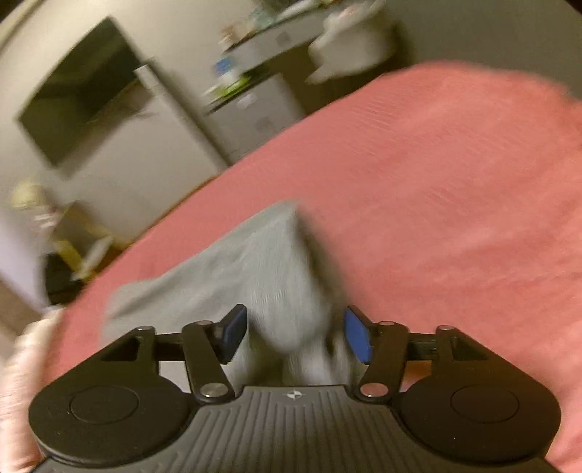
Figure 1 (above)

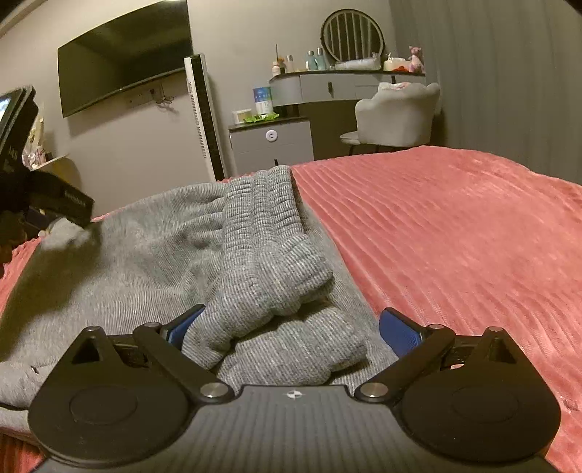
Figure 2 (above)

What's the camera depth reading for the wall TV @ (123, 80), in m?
1.17

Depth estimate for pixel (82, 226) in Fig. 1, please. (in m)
1.53

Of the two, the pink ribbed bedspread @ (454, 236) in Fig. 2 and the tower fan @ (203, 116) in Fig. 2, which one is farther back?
tower fan

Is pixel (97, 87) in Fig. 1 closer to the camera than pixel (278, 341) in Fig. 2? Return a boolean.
False

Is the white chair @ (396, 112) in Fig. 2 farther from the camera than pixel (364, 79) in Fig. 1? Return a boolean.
False

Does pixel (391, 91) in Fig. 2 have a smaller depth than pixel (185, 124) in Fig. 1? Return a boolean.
True

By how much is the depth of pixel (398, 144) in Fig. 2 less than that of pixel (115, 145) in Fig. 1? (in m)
0.26

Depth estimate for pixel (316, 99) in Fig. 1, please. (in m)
1.33

